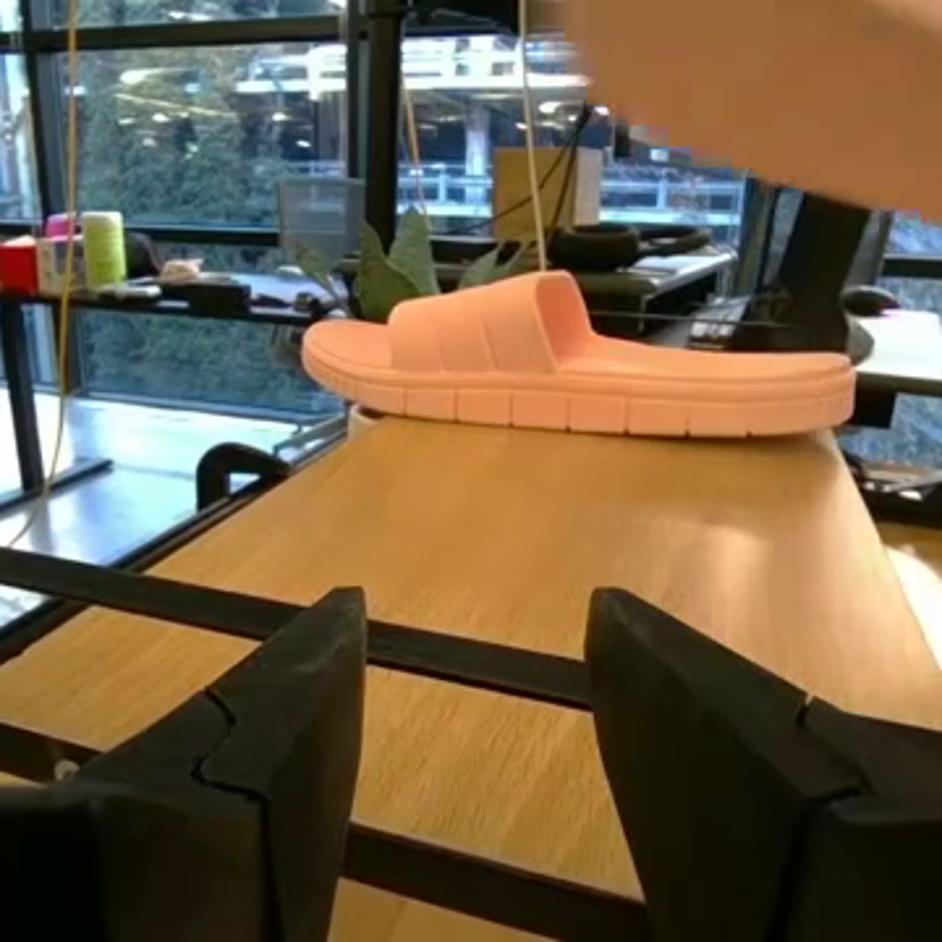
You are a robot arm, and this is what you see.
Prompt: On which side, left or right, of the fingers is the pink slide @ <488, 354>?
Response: Right!

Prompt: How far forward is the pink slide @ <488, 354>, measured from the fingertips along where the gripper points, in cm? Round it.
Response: Looks like 28 cm.

